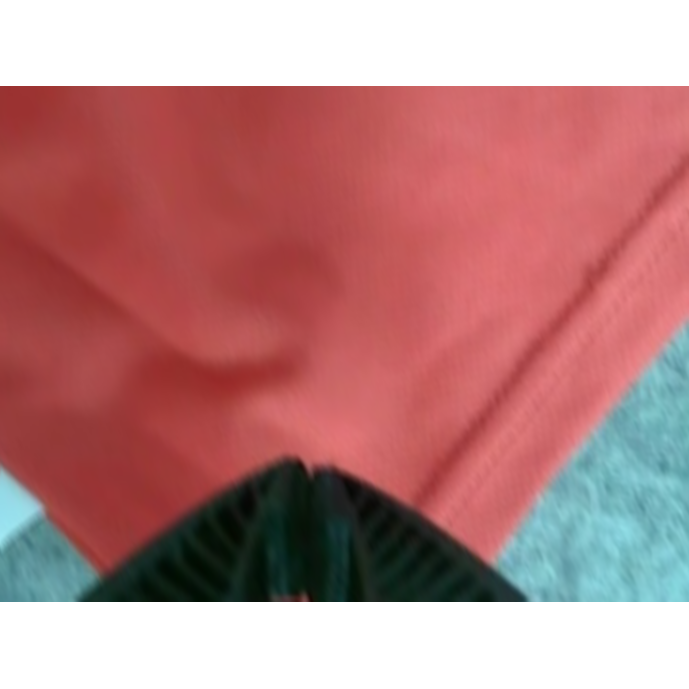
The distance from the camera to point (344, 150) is 15.4 cm.
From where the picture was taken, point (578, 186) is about 16.0 cm away.
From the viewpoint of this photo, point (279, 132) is 15.6 cm away.
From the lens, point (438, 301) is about 16.0 cm away.
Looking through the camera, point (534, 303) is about 16.4 cm away.
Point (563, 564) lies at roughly 17.5 cm from the camera.
